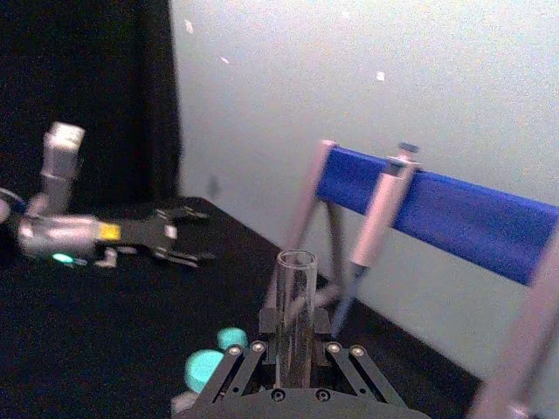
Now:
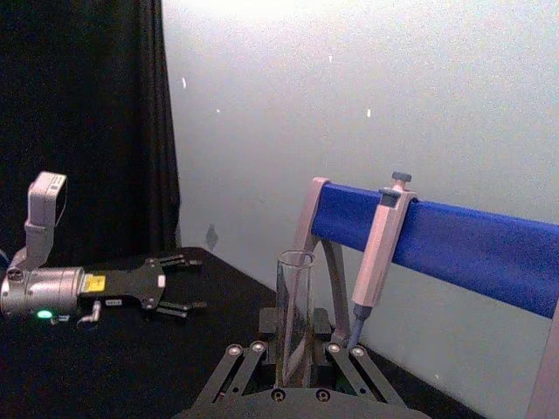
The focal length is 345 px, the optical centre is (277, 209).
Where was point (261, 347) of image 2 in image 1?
on the gripper
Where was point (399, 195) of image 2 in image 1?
[405, 166]
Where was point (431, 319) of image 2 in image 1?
[422, 277]
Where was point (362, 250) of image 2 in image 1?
[363, 213]
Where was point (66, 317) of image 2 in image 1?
[84, 261]
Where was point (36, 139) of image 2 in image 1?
[37, 82]
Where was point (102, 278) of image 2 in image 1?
[117, 227]
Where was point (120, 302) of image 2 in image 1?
[133, 250]
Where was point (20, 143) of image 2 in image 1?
[21, 86]
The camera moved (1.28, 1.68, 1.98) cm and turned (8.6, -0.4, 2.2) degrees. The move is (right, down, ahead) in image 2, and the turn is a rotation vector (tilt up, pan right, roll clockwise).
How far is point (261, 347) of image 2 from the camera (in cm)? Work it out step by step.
Same point in image 1: it moves with the camera, so can't triangulate
Estimated depth ≈ 13.7 cm
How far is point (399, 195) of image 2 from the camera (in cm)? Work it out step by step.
Same point in image 1: (405, 166)
Lens distortion: small
With the camera's turn undone = (405, 166) rotated by (-8.6, 0.4, -2.2) degrees = (406, 213)
Parallax in y = 213 - 195 = 18 px
Pixels from centre = 213 - 209 = 4 px
Depth = (focal length · move down - pixels from centre · move ahead) / parallax = (345 · 1.68 - 4 · 1.98) / 18 = (579.6 - 7.92) / 18 = 571.68 / 18 = 31.8 cm
